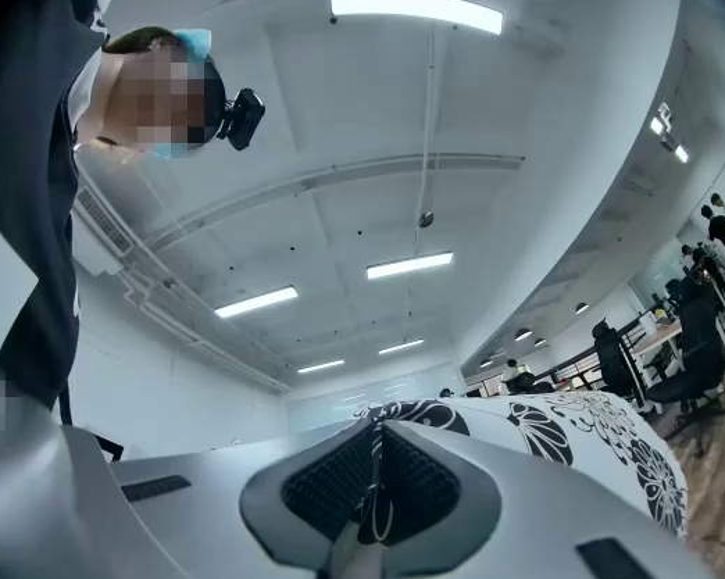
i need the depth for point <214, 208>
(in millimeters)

2118mm or so.

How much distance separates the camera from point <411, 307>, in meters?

5.193m from the camera.

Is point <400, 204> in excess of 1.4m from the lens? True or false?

True.

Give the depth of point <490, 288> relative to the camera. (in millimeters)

Around 3733mm.

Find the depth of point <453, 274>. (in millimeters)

Somewhere near 4386mm.

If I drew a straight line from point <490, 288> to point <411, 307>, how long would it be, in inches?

Straight line: 79.4in.

